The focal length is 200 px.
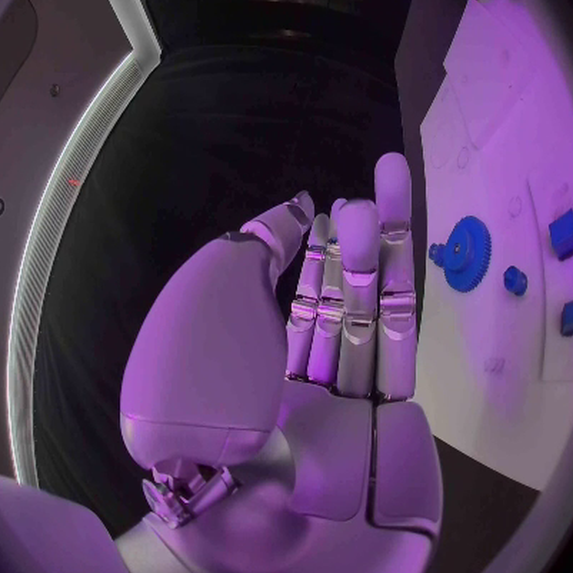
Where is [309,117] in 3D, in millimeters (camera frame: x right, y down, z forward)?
(95, -501, 621)

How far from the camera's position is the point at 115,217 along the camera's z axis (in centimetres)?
63.2

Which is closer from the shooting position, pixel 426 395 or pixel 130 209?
pixel 426 395

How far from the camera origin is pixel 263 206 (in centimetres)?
59.8

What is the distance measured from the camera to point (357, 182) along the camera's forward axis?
1.939ft

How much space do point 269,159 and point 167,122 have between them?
1.837 ft

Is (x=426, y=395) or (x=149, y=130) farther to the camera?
(x=149, y=130)

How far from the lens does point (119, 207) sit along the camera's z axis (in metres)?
0.64

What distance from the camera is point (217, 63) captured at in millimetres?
691

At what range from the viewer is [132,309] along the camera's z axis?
57.3 centimetres

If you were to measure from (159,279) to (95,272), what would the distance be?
0.41 meters

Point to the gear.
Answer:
(465, 252)

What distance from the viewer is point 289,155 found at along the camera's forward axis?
61.0 cm

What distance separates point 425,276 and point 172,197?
771mm

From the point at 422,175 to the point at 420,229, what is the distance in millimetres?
75

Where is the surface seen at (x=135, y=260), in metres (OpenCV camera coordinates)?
(-0.574, -0.070, 0.600)

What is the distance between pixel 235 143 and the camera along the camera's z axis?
2.059 feet
